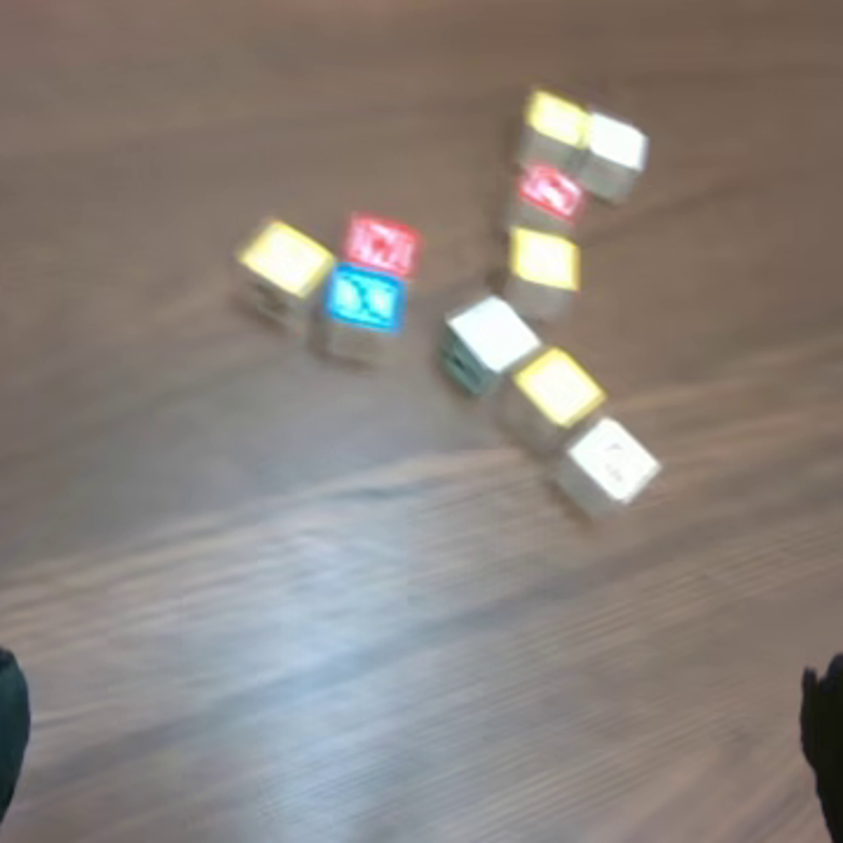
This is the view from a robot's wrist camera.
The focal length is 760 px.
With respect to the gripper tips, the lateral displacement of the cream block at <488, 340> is 3.6 cm to the right.
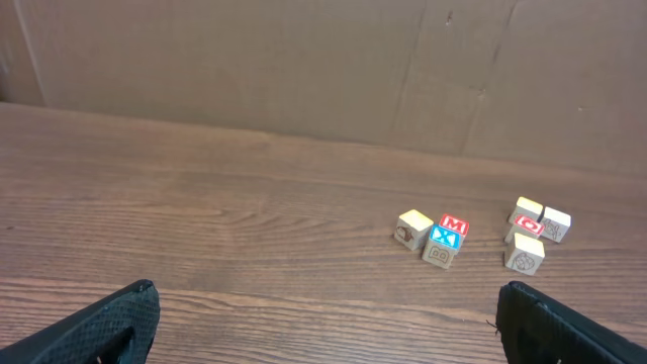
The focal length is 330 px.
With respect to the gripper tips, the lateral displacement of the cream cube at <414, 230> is 9.9 cm to the right.
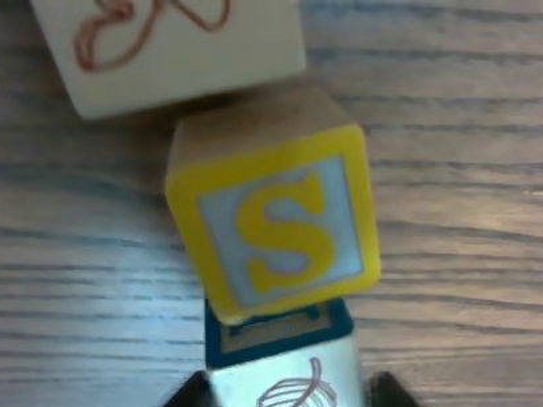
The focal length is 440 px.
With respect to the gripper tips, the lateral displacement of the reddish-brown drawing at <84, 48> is 2.3 cm to the left.
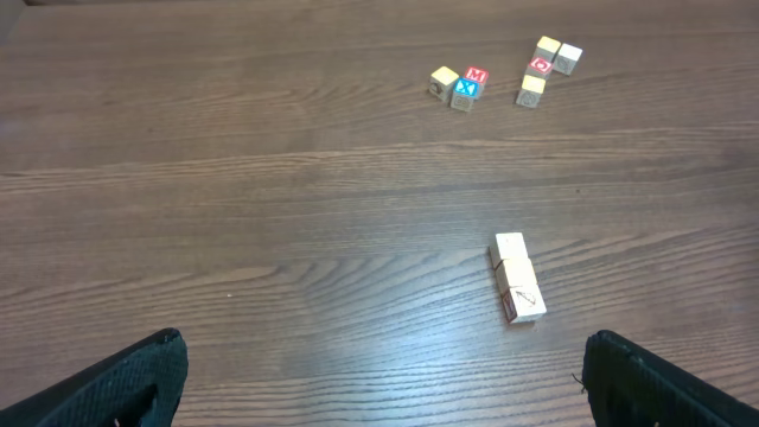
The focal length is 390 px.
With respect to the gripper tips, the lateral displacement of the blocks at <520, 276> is 14.4 cm to the right.
